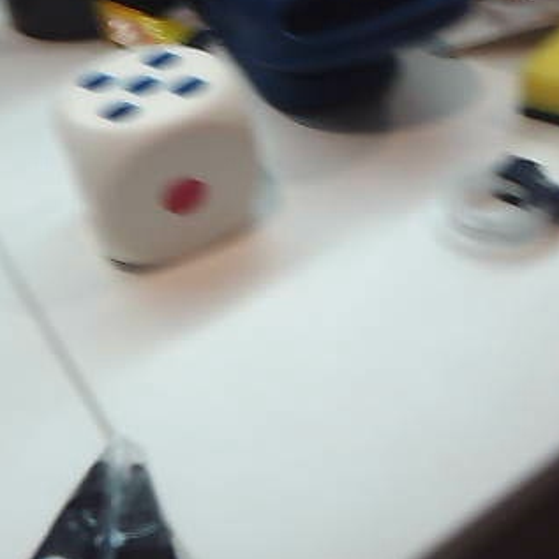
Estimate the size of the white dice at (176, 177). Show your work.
Real size ~ 10.3 cm
Edge pixels: (130, 50), (201, 246)
Size in pixels = sqrt((201 - 130)**2 + (246 - 50)**2) = 208 px
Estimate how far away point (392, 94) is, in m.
0.477
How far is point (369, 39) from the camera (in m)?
0.410
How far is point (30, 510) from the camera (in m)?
0.292
